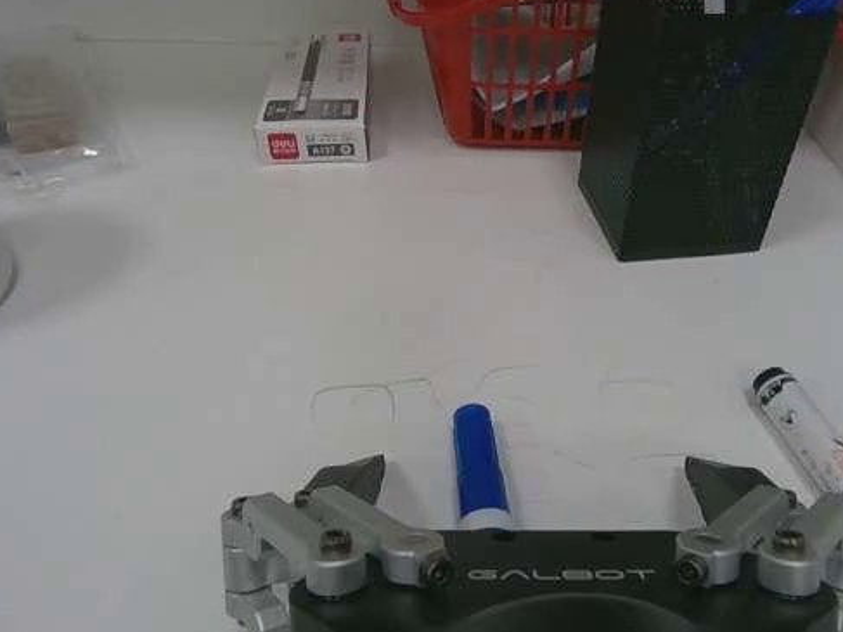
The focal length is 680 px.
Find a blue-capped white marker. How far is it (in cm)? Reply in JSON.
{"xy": [483, 503], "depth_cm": 19.5}
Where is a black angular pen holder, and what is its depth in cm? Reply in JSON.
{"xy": [703, 96], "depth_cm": 26.4}
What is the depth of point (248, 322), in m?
0.27
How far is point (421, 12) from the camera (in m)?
0.33
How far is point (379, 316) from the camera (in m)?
0.28
